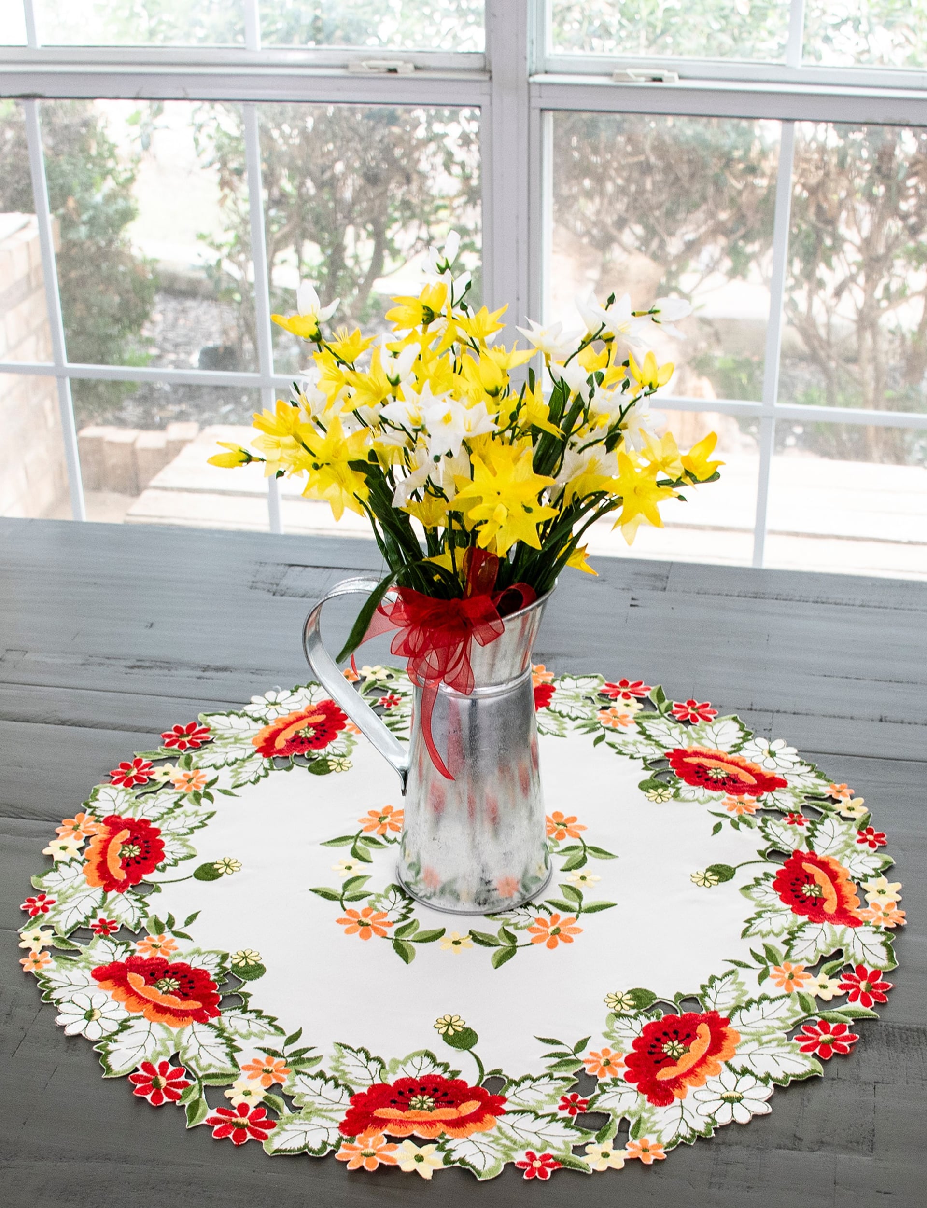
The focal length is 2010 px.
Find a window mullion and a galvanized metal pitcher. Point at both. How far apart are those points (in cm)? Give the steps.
Window mullion: pixel (775, 340), depth: about 268.6 cm
Galvanized metal pitcher: pixel (483, 762), depth: about 130.9 cm
Offset in the image plane: about 60.9 cm
Depth offset = 268.6 - 130.9 = 137.7 cm
Straight-line distance = sqrt(offset in the image plane^2 + depth offset^2) = sqrt(60.9^2 + 137.7^2) = 150.6 cm
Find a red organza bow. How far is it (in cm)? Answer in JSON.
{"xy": [448, 633], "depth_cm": 126.4}
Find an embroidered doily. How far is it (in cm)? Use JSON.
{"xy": [450, 1011], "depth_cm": 127.8}
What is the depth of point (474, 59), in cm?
263.5
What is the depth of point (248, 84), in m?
2.70
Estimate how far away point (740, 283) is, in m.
2.71
